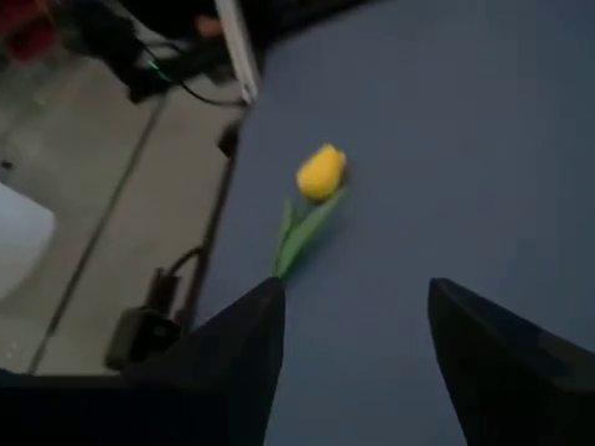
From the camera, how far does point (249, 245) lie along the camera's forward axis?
0.364 meters

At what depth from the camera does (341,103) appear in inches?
16.05

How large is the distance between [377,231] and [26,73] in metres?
5.438

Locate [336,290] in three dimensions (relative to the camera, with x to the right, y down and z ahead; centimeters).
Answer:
(2.9, 4.9, 29.0)

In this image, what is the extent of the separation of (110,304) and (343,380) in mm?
1802

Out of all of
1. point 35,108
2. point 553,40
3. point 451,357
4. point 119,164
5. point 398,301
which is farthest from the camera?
point 35,108

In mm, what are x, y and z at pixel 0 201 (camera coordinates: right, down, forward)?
(-1715, -125, 2426)

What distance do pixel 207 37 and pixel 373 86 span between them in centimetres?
34.3

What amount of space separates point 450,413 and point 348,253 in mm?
129

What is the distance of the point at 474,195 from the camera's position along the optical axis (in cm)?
27.3

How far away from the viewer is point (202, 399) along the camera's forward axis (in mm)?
51

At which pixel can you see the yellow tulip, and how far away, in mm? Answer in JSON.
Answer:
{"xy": [319, 172], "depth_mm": 331}

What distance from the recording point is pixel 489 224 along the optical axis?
0.256m

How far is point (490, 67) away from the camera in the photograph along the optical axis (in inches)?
12.95

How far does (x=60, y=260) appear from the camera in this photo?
2.291 metres

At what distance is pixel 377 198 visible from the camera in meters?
0.317

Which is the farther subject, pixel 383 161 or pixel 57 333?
pixel 57 333

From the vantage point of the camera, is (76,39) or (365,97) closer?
(365,97)
